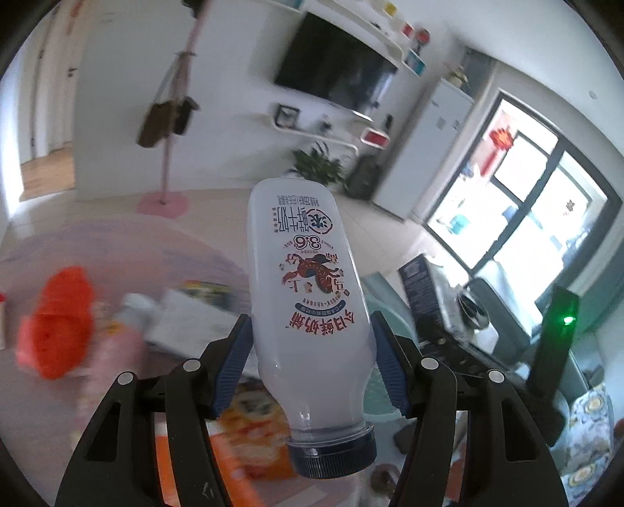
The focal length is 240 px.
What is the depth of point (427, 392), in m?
0.062
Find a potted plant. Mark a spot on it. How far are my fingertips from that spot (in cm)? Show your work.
Where the fingertips would meet: at (311, 320), depth ~ 13.1 cm
Potted plant: at (315, 166), depth ~ 184.5 cm
Ahead = object depth - fingertip depth = 184.5 - 13.1 = 171.4 cm
Right of the fingertips ~ 2.5 cm
Down from the fingertips ~ -77.2 cm
Straight-line distance = sqrt(ahead**2 + right**2 + down**2) = sqrt(171.4**2 + 2.5**2 + (-77.2)**2) = 188.0 cm
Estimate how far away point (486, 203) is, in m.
3.156
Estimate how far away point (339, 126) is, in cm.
192.2
